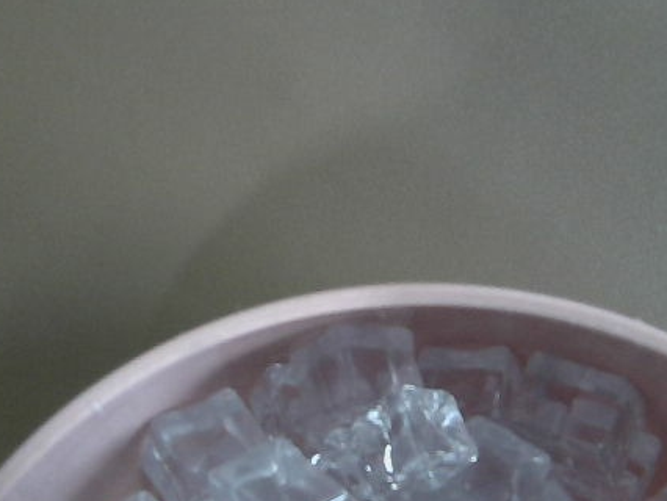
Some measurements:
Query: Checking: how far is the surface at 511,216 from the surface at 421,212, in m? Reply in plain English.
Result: That's roughly 0.027 m.
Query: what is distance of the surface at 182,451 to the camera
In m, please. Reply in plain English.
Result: Looks like 0.173 m.
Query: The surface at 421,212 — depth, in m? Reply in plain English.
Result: The surface at 421,212 sits about 0.218 m away.
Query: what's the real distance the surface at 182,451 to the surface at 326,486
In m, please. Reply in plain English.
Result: It comes to 0.036 m.
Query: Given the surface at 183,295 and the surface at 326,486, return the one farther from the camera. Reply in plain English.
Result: Probably the surface at 183,295.
